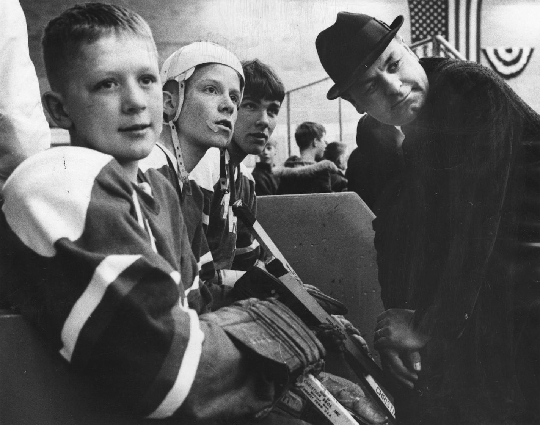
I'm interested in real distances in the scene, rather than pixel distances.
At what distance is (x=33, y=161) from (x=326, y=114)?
3.28ft

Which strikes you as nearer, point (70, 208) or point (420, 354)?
point (70, 208)

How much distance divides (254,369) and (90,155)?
41 cm

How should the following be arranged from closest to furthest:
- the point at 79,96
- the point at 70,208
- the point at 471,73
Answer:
the point at 70,208 < the point at 79,96 < the point at 471,73

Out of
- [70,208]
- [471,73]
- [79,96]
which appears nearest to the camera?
[70,208]

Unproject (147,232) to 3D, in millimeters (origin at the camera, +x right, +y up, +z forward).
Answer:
(-183, -31, 789)

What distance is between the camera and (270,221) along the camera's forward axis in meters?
2.03

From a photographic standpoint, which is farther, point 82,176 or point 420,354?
point 420,354

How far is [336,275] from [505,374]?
74 cm

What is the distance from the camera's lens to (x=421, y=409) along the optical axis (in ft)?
4.78

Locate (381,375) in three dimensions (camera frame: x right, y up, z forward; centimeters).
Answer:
(30, -44, 142)

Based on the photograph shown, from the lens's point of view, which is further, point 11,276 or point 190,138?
point 190,138

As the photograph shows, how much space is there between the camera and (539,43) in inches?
61.3

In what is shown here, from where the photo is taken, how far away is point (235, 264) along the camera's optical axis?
168 cm

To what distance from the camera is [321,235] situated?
2.06 meters

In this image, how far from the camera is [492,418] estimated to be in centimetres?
149

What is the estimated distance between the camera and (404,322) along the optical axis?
1.41 metres

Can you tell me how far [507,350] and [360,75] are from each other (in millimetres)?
860

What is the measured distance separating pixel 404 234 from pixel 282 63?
682 mm

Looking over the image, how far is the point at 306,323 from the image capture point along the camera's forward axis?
125 centimetres

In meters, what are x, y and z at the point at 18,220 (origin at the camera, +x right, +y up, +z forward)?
(-0.34, -0.01, 0.71)

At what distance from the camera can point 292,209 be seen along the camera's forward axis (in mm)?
2037

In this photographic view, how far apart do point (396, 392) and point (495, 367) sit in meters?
0.29
